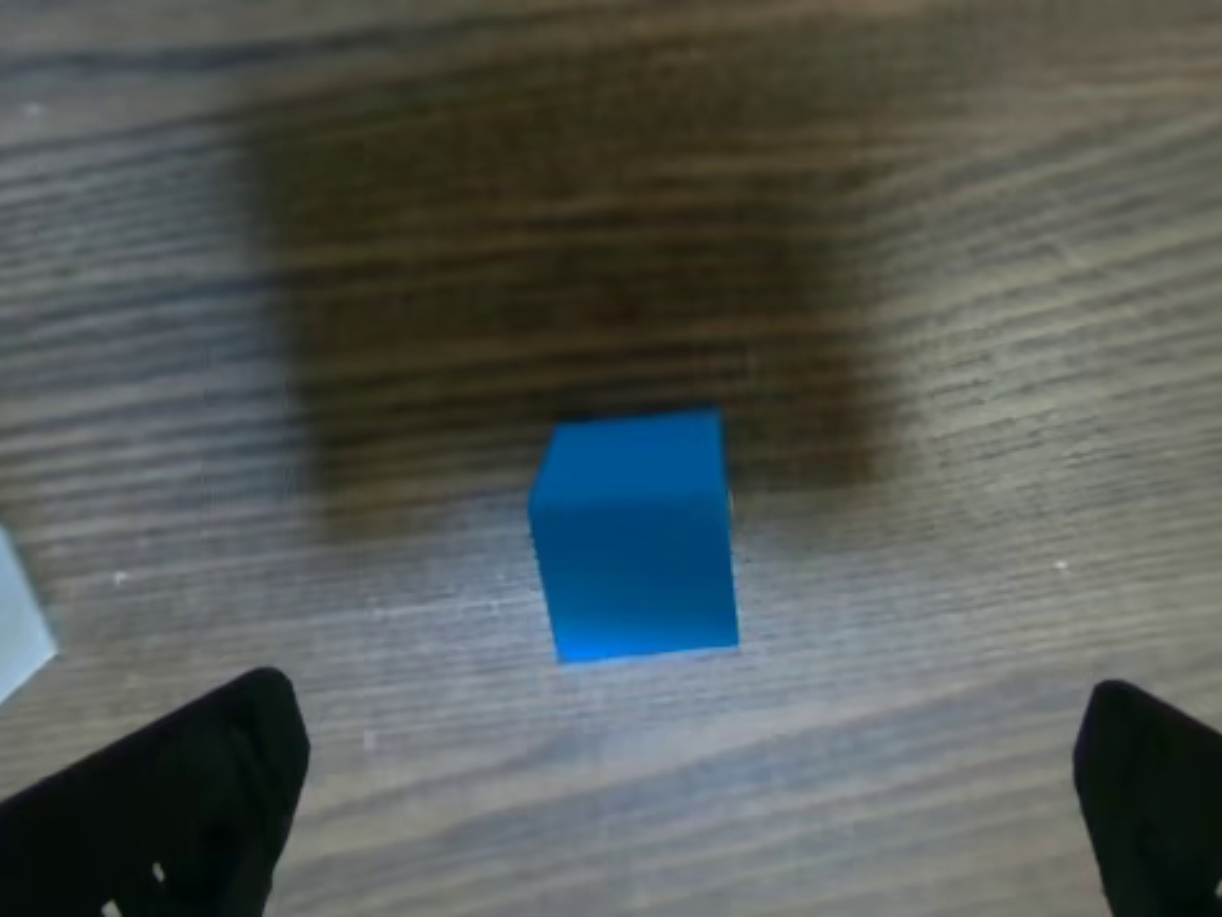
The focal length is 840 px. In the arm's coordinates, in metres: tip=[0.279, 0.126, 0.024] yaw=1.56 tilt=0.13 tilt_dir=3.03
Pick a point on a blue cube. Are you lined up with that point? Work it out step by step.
Blue cube: at (635, 541)
Going straight down, the gripper lands at: (688, 648)
Offset right in the image: about -0.007 m
Offset up in the image: about 0.017 m
Image right, in the arm's axes = (cos(yaw), sin(yaw)) = (cos(1.56), sin(1.56)) = (0.011, 1.000)
Image up, in the arm's axes = (-sin(yaw), cos(yaw)) = (-1.000, 0.011)
Move = offset right * image right + offset up * image up = -0.007 * (0.011, 1.000) + 0.017 * (-1.000, 0.011) = (-0.017, -0.007) m
Goal = tip + move = (0.279, 0.126) + (-0.017, -0.007) = (0.262, 0.119) m
Length of the move = sqrt((-0.017)^2 + (-0.007)^2) = 0.018 m
Lined up (within 0.02 m)? 0.018 < 0.02, so yes
